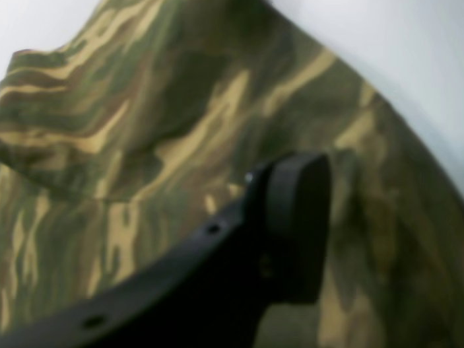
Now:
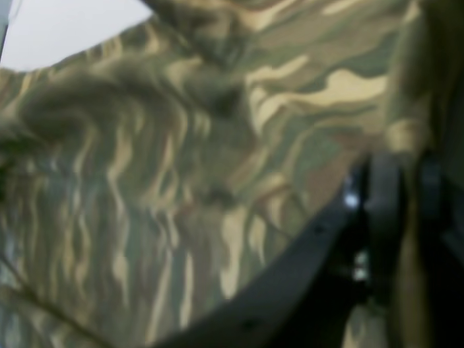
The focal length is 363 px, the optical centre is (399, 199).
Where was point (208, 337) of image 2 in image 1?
on the gripper
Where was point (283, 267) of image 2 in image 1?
on the gripper
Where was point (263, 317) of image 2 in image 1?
on the gripper
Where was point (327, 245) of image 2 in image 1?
on the gripper
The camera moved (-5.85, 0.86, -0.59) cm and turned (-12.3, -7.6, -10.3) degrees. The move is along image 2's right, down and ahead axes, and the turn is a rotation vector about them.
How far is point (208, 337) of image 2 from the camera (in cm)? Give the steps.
Match in image 1: it moves with the camera, so can't triangulate
Estimated depth ~ 5.5 cm
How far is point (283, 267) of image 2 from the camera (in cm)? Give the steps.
Match in image 1: it moves with the camera, so can't triangulate
Estimated depth ~ 7.4 cm
